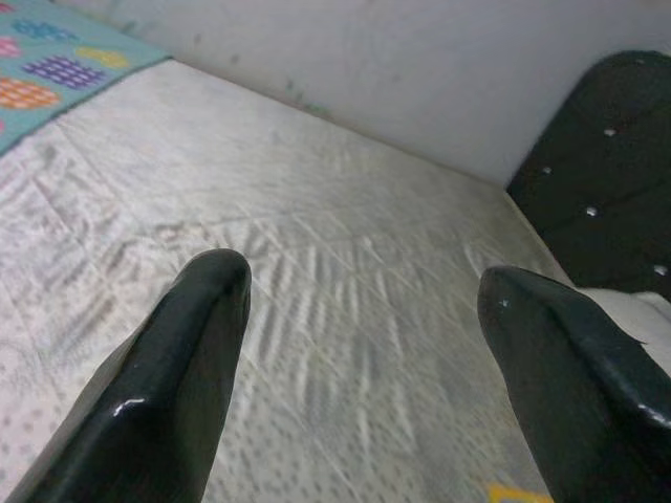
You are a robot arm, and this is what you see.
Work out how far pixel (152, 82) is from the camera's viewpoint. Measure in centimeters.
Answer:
around 109.9 cm
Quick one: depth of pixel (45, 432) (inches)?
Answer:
around 15.5 in
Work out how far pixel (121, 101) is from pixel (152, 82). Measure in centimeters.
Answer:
around 17.5 cm
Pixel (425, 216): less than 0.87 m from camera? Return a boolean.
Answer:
false
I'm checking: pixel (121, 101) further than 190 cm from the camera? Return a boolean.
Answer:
false
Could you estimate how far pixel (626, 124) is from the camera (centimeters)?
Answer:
around 111.9 cm
